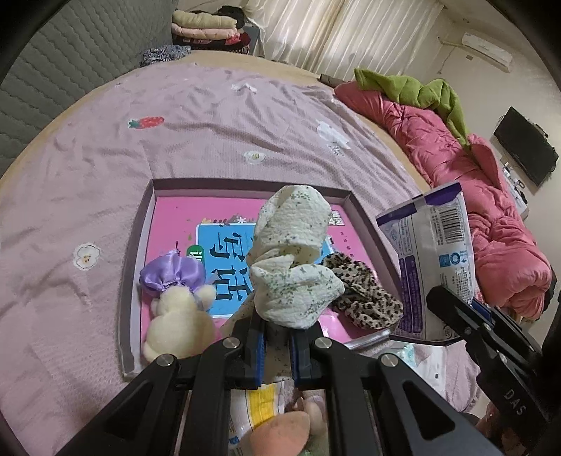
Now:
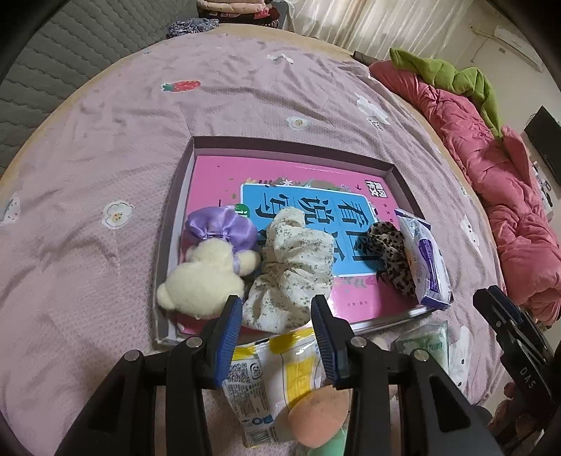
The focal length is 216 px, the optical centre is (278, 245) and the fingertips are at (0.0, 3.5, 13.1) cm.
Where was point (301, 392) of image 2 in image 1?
[264, 417]
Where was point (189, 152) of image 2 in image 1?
[148, 196]
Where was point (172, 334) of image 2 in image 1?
[137, 367]
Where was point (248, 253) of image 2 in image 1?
[205, 288]
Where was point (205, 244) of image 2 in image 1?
[167, 294]
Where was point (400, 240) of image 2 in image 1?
[354, 272]
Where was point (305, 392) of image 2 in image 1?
[268, 417]
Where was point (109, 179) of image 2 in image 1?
[79, 220]
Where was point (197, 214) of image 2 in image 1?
[150, 267]
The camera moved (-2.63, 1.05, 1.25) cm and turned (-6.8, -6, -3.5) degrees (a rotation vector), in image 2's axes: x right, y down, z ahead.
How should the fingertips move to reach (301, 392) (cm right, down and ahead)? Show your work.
Same point in image 1: (264, 417)
Lens distortion: too large to triangulate
Depth by eye ≈ 13.6 cm
Right of the camera ≈ 1.7 cm
Down from the camera ≈ 11.2 cm
From the fingertips = (right, down, depth) − fingertips = (1.7, 11.2, 13.6) − (0.0, 3.5, 13.1) = (1.7, 7.7, 0.5) cm
Between the fingers? no
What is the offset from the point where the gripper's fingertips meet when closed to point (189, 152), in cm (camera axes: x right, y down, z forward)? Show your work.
Same point in image 1: (148, 196)
Lens distortion: too large to triangulate
Depth by eye ≈ 21.9 cm
Right of the camera ≈ -10.3 cm
Down from the camera ≈ -10.8 cm
From the fingertips = (right, down, depth) − fingertips = (-10.3, -10.8, 21.9) − (0.0, 3.5, 13.1) = (-10.3, -14.3, 8.8) cm
Between the fingers? no
